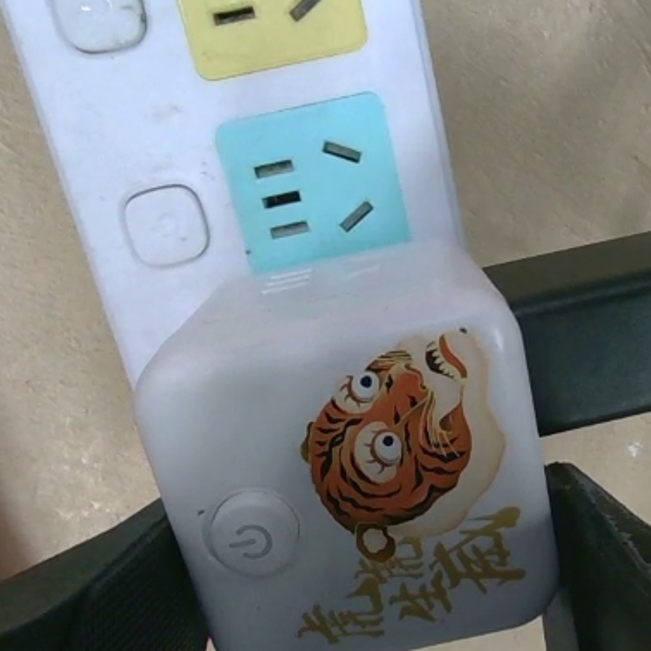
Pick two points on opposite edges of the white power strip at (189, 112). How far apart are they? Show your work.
Actual size ≈ 7.6 cm
Opposite edges: (55, 158), (424, 32)
Size in pixels = √((424 − 55)² + (158 − 32)²) = 390 px
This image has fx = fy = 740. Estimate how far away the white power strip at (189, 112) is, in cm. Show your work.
Distance = focal length × actual size / size in pixels = 740 × 7.6 / 390 = 14.4 cm
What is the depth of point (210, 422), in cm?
10.2
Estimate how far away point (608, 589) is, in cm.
10.4
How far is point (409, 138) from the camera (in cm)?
15.0
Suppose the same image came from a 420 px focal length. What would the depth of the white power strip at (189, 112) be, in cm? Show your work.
Distance = focal length × actual size / size in pixels = 420 × 7.6 / 390 = 8.2 cm
